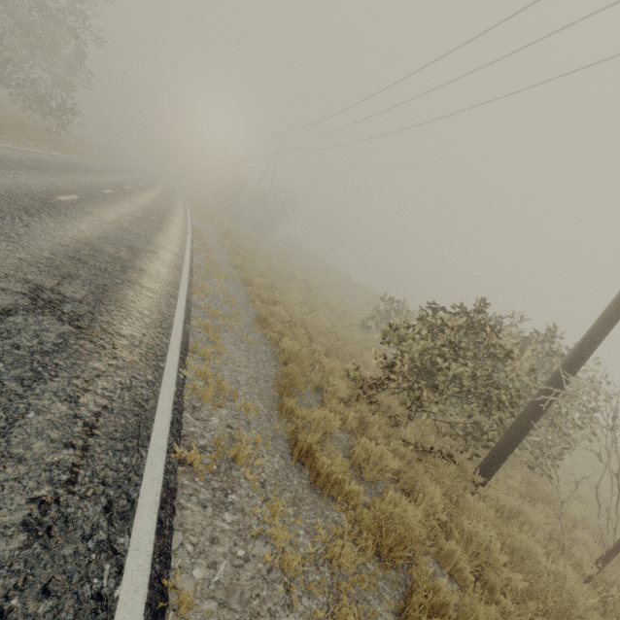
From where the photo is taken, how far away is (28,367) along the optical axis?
3.02 metres

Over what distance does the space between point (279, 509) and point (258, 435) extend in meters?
1.04

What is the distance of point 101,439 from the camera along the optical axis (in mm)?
2764

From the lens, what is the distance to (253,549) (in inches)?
108

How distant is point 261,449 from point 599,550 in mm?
6805

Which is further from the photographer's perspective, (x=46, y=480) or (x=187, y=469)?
(x=187, y=469)

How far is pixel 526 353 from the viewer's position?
5.51 meters

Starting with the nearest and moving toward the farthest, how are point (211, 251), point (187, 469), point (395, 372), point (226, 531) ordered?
point (226, 531)
point (187, 469)
point (395, 372)
point (211, 251)

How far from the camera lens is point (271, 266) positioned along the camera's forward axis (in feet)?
57.2

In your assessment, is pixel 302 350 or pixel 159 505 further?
pixel 302 350

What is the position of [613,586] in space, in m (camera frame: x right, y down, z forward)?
(4.40, 4.00, 4.50)

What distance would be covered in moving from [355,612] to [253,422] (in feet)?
7.83

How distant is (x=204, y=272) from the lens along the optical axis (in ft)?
33.6

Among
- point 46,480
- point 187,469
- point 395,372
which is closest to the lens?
point 46,480

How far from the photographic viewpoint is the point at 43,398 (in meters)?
2.81

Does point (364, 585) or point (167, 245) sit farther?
point (167, 245)

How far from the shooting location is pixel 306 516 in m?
3.38

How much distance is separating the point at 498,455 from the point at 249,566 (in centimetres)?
529

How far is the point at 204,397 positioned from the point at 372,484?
2.71 meters

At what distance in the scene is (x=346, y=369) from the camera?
6913 millimetres

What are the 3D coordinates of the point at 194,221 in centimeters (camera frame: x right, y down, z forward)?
(-794, -614, 2149)

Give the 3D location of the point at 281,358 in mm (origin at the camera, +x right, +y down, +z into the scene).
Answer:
(-621, 1052, 6785)
